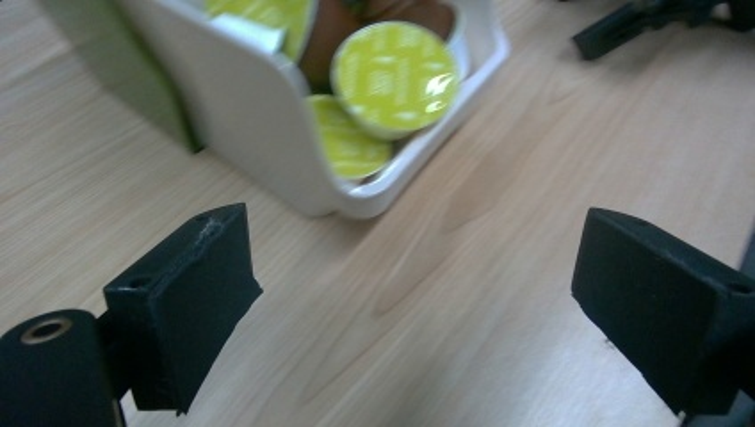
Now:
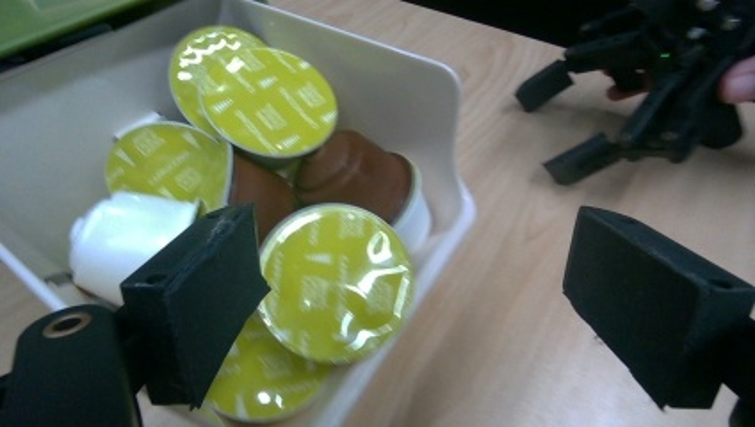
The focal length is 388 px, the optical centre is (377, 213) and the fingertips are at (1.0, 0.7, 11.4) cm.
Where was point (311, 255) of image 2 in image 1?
[379, 55]
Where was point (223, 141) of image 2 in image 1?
out of view
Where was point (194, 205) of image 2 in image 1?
[282, 31]
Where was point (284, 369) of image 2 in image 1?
[355, 151]
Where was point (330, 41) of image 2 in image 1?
out of view
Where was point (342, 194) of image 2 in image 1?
[400, 19]
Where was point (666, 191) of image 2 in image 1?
[687, 66]
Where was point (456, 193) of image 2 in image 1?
[491, 36]
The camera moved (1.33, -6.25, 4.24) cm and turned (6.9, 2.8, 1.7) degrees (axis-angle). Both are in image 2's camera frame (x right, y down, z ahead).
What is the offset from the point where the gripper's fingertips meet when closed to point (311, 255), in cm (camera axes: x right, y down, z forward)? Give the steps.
In image 1: (379, 55)
Lens distortion: small
Corrected for the turn = (379, 55) rotated by (-6.9, -2.8, -1.7) degrees = (356, 107)
Disparity in y = 107 - 255 = -148 px
Pixels from centre = 107 - 213 = -106 px
Depth = (focal length · move down - pixels from centre · move ahead) / disparity = (388 · (-6.25) - (-106) · 4.24) / (-148) = (-2425 - (-449.44)) / (-148) = -1975.56 / (-148) = 13.3 cm
Right of the camera = (x - centre x) · depth / focal length = (311 - 377) · 13.3 / 388 = -2.3 cm
Down from the camera = (y - centre y) · depth / focal length = (255 - 213) · 13.3 / 388 = 1.4 cm
Offset = (right, down, depth) - fingertips = (-2.3, 1.4, 13.3) - (1.0, 0.7, 11.4) = (-3.3, 0.7, 1.9) cm
Between the fingers? no
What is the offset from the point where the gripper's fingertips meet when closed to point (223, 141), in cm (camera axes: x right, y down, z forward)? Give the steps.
In image 1: out of view, so can't triangulate
Estimated depth ≈ 15.0 cm
Right of the camera = (x - centre x) · depth / focal length = (223 - 377) · 15.0 / 388 = -6.0 cm
Down from the camera = (y - centre y) · depth / focal length = (141 - 213) · 15.0 / 388 = -2.8 cm
Offset = (right, down, depth) - fingertips = (-6.0, -2.8, 15.0) - (1.0, 0.7, 11.4) = (-7.0, -3.5, 3.6) cm
Between the fingers? no
